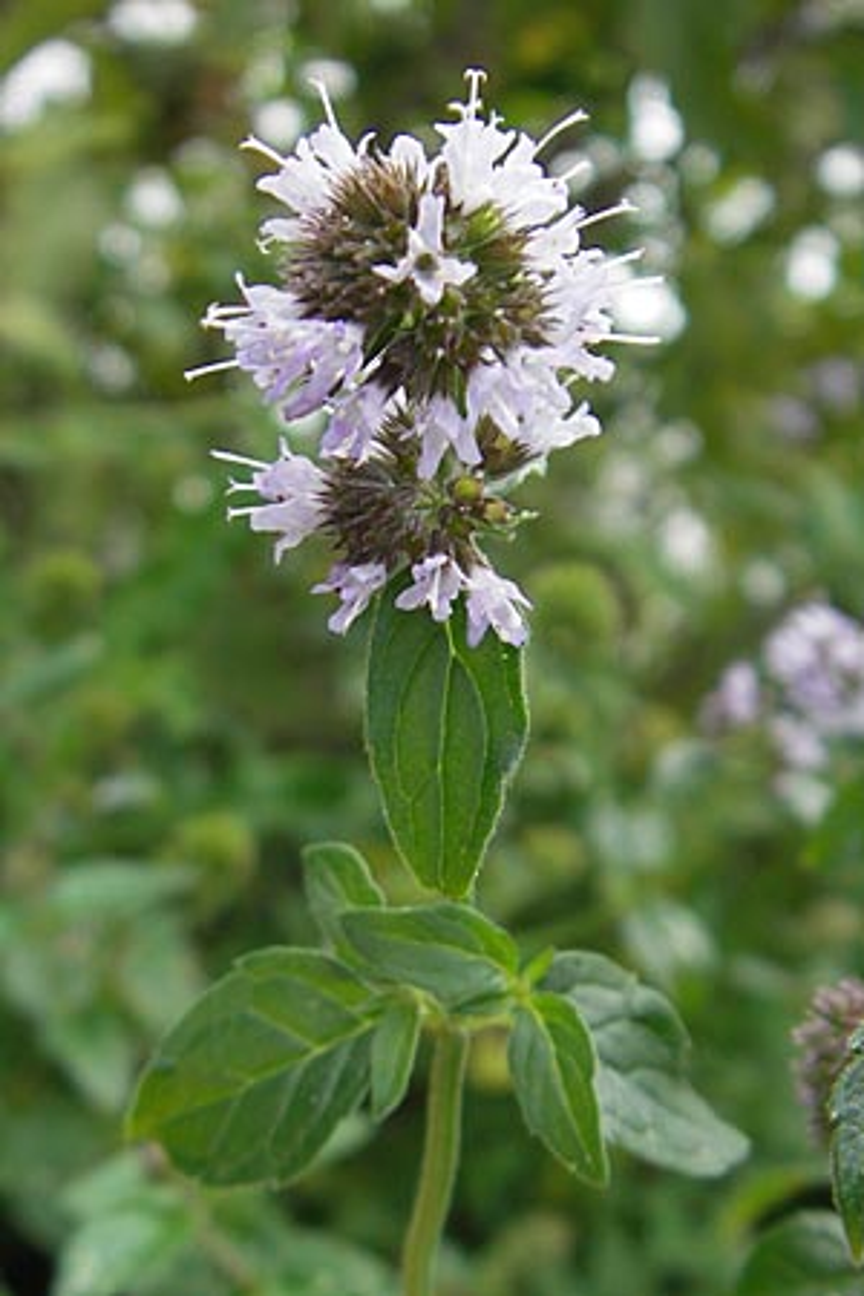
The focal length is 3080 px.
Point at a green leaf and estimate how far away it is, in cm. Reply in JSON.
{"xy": [442, 738], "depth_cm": 27.9}
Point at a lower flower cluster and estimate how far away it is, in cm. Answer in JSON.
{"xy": [387, 537], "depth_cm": 28.1}
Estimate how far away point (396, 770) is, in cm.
27.9
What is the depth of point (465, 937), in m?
0.291
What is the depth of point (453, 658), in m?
0.281
